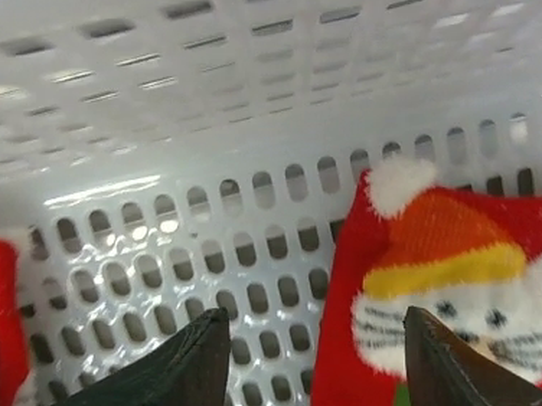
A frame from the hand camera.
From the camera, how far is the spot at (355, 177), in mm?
162 millimetres.
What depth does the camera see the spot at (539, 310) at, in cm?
15.2 centimetres.
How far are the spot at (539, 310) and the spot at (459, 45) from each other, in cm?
7.9 centimetres.
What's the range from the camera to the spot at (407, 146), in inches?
6.3 inches.
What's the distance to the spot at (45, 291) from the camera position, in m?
0.166 metres.
